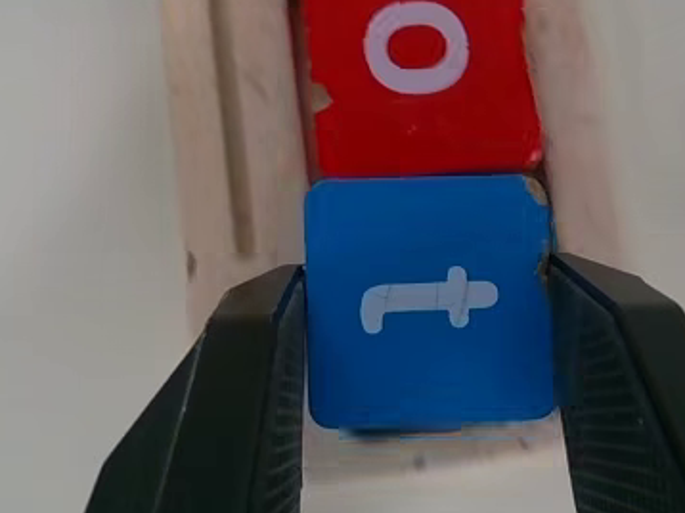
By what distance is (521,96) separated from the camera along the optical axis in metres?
0.101

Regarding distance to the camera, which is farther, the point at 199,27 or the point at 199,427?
the point at 199,27

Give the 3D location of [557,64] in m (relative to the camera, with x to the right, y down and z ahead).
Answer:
(0.032, -0.029, 0.111)

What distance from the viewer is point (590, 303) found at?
0.258 ft

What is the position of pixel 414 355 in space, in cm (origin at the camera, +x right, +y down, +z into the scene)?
(0.9, 1.2, 9.4)

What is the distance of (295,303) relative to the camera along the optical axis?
0.290 ft

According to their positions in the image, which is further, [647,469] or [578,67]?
[578,67]

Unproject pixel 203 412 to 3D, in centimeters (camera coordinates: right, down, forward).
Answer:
(-1.2, 1.4, 6.8)

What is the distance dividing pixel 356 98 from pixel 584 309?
0.042 m

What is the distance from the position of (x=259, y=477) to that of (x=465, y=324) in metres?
0.039

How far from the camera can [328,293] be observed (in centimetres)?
9.5

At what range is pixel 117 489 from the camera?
0.065 meters

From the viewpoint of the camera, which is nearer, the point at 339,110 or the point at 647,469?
the point at 647,469

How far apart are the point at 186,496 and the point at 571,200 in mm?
71

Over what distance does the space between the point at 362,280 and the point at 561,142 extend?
1.53 inches

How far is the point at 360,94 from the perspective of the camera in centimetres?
10.2

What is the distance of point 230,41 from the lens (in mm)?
109

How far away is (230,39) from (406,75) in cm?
2.7

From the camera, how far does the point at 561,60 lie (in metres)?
0.111

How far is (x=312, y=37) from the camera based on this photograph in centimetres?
10.2

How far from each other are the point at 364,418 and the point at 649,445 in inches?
1.54
